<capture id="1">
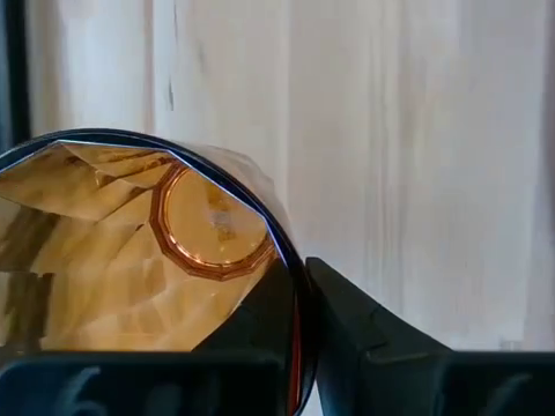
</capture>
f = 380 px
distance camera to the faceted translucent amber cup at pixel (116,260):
5.5 inches
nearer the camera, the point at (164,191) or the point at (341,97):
The point at (164,191)
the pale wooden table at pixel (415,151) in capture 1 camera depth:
8.4 inches
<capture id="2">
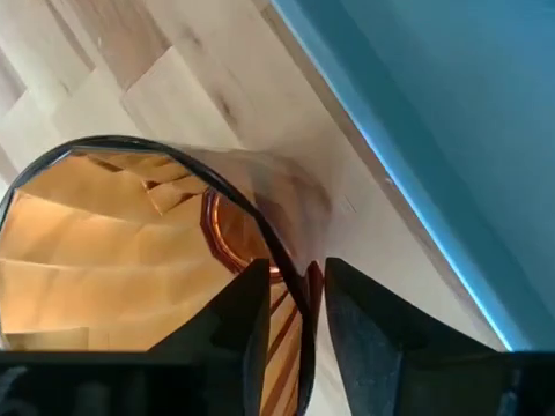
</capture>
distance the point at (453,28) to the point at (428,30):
0.4 inches
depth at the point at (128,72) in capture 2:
7.9 inches
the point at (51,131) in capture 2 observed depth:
8.7 inches
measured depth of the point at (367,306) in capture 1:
2.9 inches
